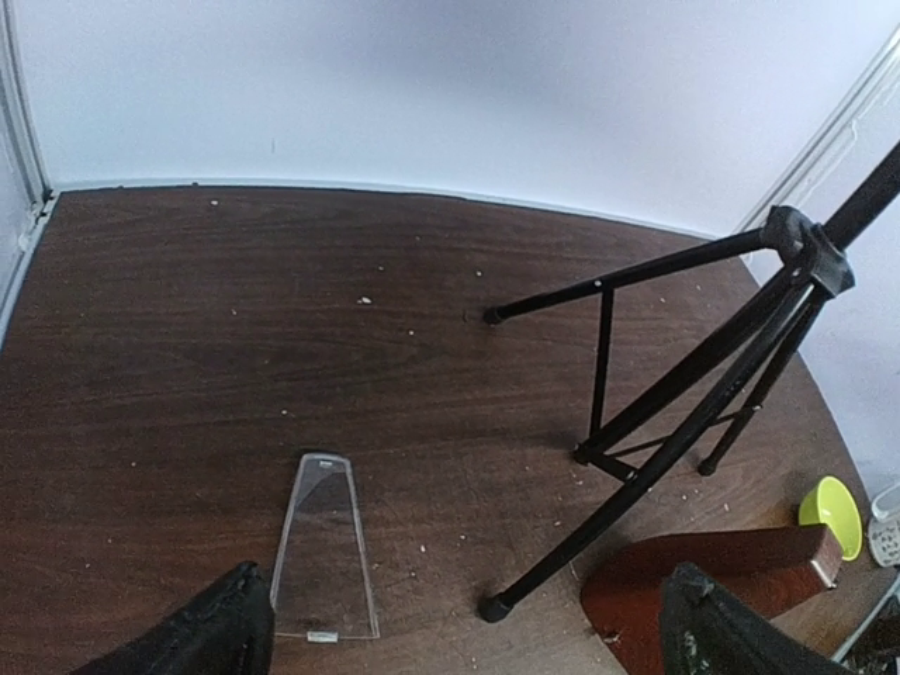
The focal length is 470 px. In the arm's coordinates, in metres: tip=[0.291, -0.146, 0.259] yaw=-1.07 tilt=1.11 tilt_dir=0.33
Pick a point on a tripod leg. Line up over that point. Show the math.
Tripod leg: at (498, 605)
Going straight down, the gripper lands at: (346, 638)
Error right in the image ~ 0.102 m
Error up in the image ~ 0.028 m
Image right, in the arm's axes = (cos(yaw), sin(yaw)) = (cos(-1.07), sin(-1.07)) = (0.480, -0.877)
Image up, in the arm's axes = (-sin(yaw), cos(yaw)) = (0.877, 0.480)
Move = error right * image right + error up * image up = 0.102 * (0.480, -0.877) + 0.028 * (0.877, 0.480) = (0.074, -0.076) m
New position = tip + move = (0.291, -0.146) + (0.074, -0.076) = (0.365, -0.222) m
Distance to move = sqrt(0.074**2 + (-0.076)**2) = 0.106 m
Lined up already (within 0.02 m)? 0.106 >= 0.02, so no
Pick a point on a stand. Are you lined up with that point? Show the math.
Stand: at (769, 326)
Going straight down, the gripper lands at: (346, 638)
Error right in the image ~ 0.167 m
Error up in the image ~ 0.126 m
Image right, in the arm's axes = (cos(yaw), sin(yaw)) = (cos(-1.07), sin(-1.07)) = (0.480, -0.877)
Image up, in the arm's axes = (-sin(yaw), cos(yaw)) = (0.877, 0.480)
Move = error right * image right + error up * image up = 0.167 * (0.480, -0.877) + 0.126 * (0.877, 0.480) = (0.191, -0.086) m
New position = tip + move = (0.291, -0.146) + (0.191, -0.086) = (0.482, -0.232) m
Distance to move = sqrt(0.191**2 + (-0.086)**2) = 0.209 m
Lined up (within 0.02 m)? 0.209 >= 0.02, so no
